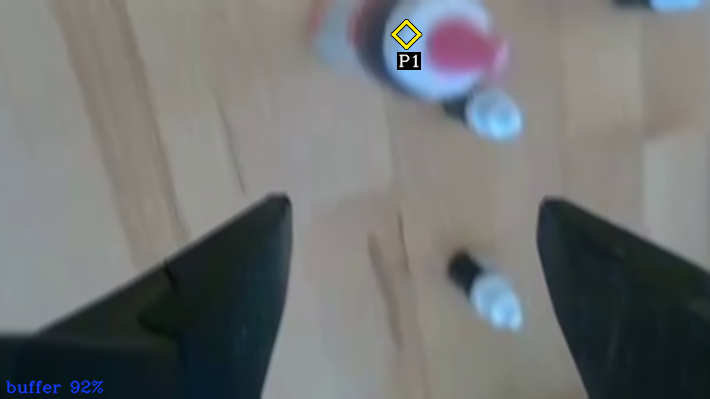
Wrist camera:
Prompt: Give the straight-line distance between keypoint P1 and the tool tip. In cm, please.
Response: About 5.0 centimetres.

